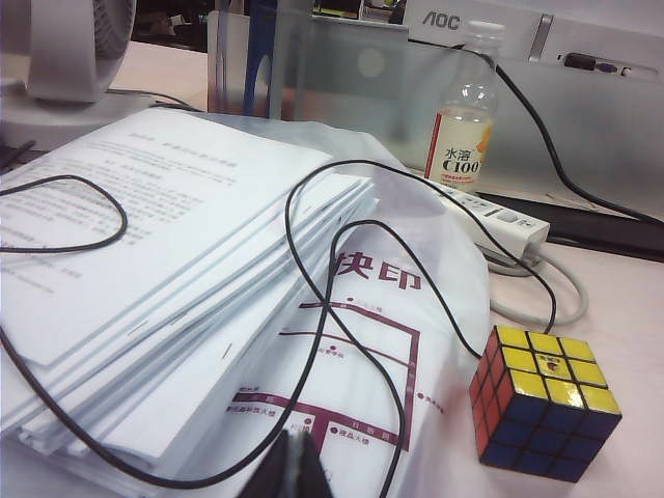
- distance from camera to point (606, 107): 59.5 cm.
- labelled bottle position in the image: (459, 134)
